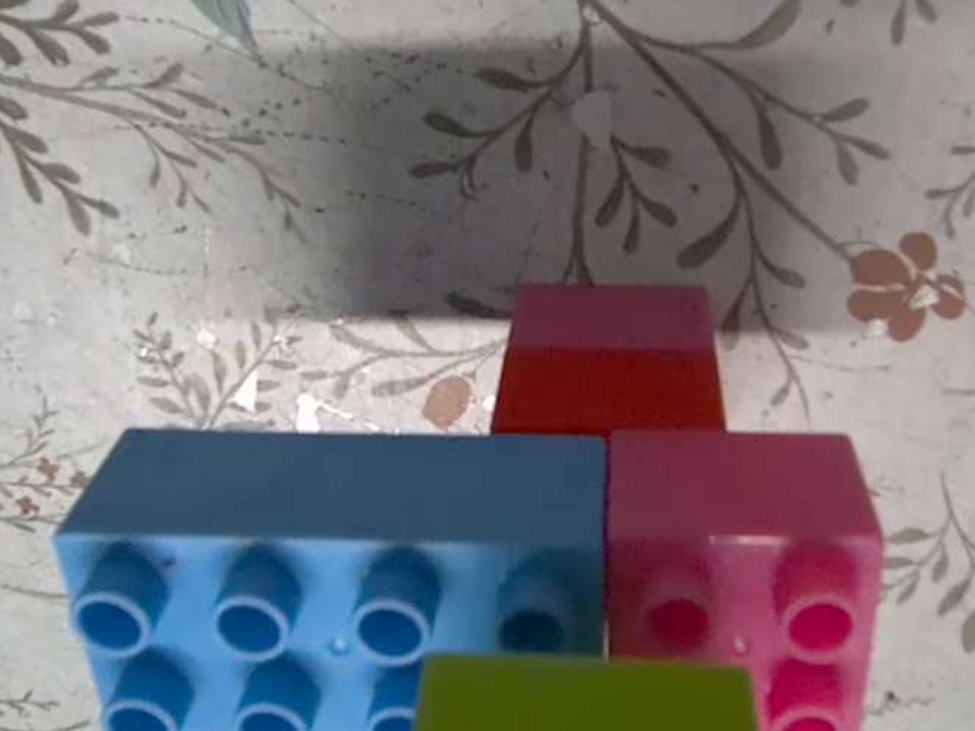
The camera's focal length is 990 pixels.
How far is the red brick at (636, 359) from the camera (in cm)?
14.3
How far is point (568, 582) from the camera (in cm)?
11.3
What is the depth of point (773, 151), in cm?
15.6
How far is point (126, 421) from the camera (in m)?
0.180
